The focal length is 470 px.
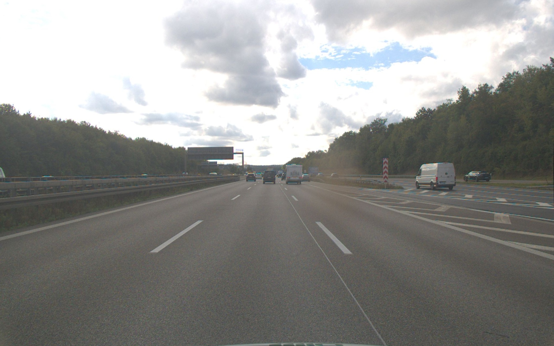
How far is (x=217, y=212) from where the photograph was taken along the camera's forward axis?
1768 centimetres

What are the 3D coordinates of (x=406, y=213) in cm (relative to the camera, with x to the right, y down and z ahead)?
(483, 160, 1809)

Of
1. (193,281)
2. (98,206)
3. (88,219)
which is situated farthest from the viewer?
(98,206)

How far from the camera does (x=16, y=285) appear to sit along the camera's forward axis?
20.7ft

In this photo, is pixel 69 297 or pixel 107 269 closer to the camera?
pixel 69 297

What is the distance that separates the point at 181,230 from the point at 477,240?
24.1 ft

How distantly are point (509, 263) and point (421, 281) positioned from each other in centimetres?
244

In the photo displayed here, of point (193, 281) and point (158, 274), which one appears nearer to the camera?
point (193, 281)

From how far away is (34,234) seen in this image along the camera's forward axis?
1142cm

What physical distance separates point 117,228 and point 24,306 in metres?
7.47

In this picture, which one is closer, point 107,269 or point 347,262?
point 107,269

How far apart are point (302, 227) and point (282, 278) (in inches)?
249

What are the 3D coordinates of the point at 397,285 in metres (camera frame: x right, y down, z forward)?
(1.60, 1.52, 6.44)

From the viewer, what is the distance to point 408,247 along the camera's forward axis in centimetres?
985

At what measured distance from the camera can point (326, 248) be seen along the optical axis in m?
9.63

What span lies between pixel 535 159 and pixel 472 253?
65363mm

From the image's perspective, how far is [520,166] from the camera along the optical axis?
67806mm

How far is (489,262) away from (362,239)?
329 centimetres

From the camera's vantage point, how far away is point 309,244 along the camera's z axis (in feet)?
32.7

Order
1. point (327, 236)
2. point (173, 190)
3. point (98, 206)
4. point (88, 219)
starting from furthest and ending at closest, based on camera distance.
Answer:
1. point (173, 190)
2. point (98, 206)
3. point (88, 219)
4. point (327, 236)

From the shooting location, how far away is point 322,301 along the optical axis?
5.57 m

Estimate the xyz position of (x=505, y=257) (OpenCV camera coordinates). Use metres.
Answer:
(4.13, 1.53, 8.58)

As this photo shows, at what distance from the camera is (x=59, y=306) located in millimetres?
5359
